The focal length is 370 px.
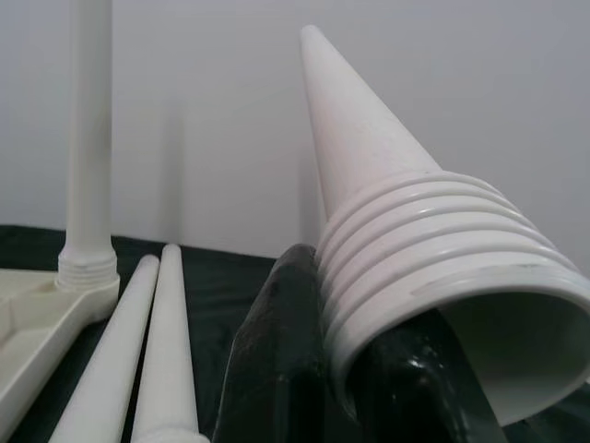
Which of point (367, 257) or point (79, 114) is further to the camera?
point (79, 114)

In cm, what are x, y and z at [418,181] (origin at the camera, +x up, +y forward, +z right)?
(0.7, 6.9, 2.3)

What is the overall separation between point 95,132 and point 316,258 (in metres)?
0.30

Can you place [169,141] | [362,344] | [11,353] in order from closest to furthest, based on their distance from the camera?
[362,344] < [11,353] < [169,141]

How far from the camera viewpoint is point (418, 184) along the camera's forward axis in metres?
0.07

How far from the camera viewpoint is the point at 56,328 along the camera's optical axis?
0.28m

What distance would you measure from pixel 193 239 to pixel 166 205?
0.06 m

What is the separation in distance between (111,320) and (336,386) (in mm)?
285

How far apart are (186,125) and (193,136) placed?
1.6 centimetres

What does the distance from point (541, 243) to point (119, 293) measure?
1.330 feet

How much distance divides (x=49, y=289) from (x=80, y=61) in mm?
204

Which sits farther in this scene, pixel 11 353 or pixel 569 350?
pixel 11 353

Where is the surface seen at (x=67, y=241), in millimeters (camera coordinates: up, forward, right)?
(-21, 332, -206)

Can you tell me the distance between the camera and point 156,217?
525 millimetres

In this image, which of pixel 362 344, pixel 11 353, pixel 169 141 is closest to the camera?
pixel 362 344

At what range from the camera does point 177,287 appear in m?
0.37

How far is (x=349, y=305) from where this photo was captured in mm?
61

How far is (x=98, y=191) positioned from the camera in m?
0.32

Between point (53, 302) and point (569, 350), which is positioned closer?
point (569, 350)

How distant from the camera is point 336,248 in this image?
71 mm

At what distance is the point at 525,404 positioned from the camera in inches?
2.72

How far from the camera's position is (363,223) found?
0.224ft

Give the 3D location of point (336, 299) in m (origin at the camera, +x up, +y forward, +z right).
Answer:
(-0.014, 0.065, 0.007)
